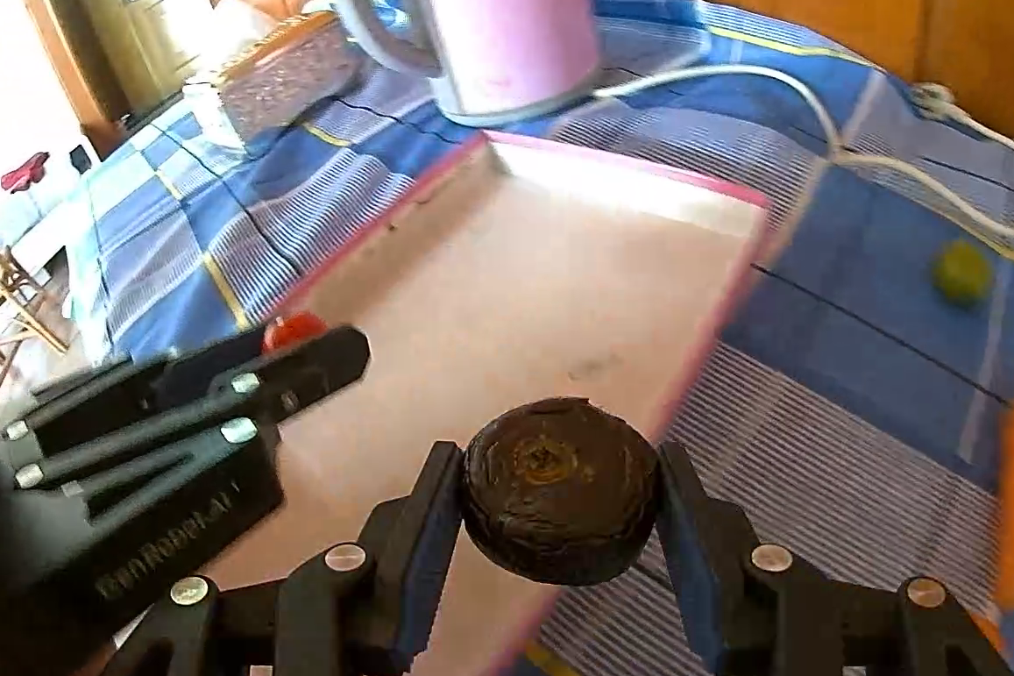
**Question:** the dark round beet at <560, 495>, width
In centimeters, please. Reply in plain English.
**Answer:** The physical width of the dark round beet at <560, 495> comes out to 4.0 cm.

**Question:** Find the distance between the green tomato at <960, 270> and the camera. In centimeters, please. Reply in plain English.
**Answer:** The green tomato at <960, 270> sits 21.8 cm from the camera.

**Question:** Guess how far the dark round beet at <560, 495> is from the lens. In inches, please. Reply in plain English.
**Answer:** The dark round beet at <560, 495> sits 3.9 in from the camera.

